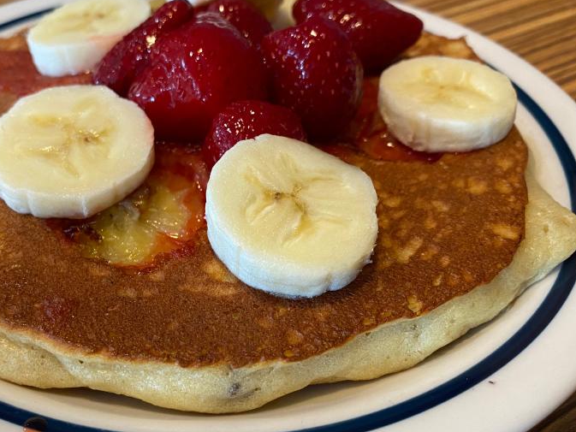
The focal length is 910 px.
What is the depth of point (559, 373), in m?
0.16
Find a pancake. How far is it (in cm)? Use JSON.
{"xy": [190, 291], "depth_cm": 17.6}
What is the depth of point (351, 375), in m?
0.17
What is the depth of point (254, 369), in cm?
16.4
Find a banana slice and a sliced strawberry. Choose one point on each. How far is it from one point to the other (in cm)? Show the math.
Banana slice: pixel (289, 216), depth ≈ 17.5 cm
Sliced strawberry: pixel (197, 78), depth ≈ 19.5 cm
Offset across the image ≈ 3.5 cm
Depth offset = 19.5 - 17.5 = 2.0 cm
Straight-line distance = sqrt(offset across the image^2 + depth offset^2) = sqrt(3.5^2 + 2.0^2) = 4.0 cm
